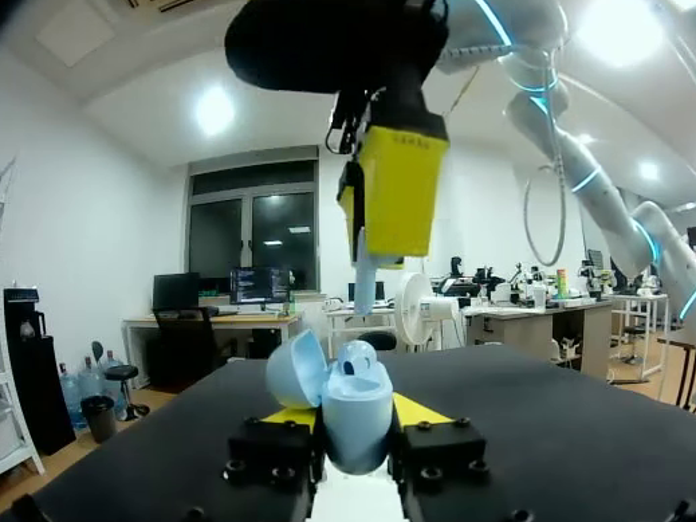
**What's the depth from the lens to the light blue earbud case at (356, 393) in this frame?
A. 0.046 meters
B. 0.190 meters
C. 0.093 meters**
C

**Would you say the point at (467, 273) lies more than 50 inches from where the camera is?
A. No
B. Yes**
B

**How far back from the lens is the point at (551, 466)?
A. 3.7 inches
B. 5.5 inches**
B

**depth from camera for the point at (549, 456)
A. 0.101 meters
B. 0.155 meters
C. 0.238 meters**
B

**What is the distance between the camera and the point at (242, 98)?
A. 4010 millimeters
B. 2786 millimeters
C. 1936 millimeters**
C

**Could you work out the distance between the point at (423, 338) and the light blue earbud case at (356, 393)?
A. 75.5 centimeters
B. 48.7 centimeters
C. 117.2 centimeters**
C

